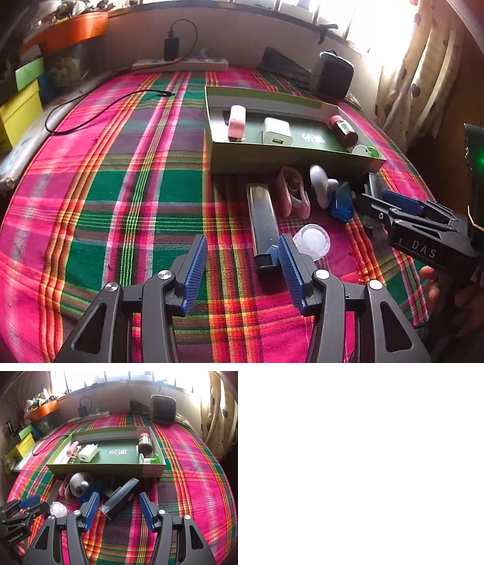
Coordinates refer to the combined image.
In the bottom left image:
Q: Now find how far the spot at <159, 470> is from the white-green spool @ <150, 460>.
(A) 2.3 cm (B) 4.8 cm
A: A
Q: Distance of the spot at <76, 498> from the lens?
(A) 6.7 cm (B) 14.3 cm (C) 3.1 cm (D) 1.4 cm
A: B
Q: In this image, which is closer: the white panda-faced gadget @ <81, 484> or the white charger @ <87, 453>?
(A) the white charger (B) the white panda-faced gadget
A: B
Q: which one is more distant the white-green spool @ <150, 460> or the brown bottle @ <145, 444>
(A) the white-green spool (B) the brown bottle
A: B
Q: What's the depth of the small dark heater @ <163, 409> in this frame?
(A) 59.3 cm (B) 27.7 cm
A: B
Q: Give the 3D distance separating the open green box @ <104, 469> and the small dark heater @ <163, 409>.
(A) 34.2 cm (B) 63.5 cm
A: A
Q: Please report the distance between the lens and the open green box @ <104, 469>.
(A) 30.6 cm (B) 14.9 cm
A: B
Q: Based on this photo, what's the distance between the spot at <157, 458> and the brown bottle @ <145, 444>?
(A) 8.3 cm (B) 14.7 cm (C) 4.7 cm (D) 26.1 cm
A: C
